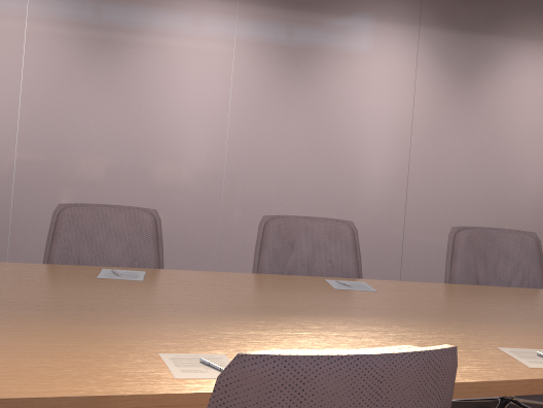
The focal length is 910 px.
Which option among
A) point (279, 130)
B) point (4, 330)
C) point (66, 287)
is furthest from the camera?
point (279, 130)

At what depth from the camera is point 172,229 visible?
691 centimetres

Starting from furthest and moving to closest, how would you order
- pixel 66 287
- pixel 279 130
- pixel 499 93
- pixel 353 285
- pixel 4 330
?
pixel 499 93, pixel 279 130, pixel 353 285, pixel 66 287, pixel 4 330

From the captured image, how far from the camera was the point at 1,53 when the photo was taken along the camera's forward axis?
21.0 ft

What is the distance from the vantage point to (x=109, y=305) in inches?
113

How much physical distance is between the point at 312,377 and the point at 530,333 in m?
1.64

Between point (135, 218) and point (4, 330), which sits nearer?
point (4, 330)

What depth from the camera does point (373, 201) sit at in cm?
741

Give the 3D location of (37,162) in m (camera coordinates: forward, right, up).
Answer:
(6.56, -1.69, 0.30)

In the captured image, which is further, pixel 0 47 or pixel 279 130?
pixel 279 130

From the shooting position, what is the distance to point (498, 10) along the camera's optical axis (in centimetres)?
763

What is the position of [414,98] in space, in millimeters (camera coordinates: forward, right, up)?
(7448, 1178, 866)

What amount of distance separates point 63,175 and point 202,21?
1551 millimetres

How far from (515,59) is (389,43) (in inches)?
46.9

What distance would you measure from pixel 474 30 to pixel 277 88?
1.82 m

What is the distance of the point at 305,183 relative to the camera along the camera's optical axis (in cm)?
722

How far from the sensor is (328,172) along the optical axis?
23.8 feet

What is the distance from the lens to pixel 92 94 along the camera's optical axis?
664 cm

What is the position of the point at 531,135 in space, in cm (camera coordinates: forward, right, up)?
(782, 223, 59)

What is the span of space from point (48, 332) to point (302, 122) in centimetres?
491

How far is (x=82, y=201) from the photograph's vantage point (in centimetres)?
669

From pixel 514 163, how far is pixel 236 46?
2641mm

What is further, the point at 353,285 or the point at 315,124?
the point at 315,124
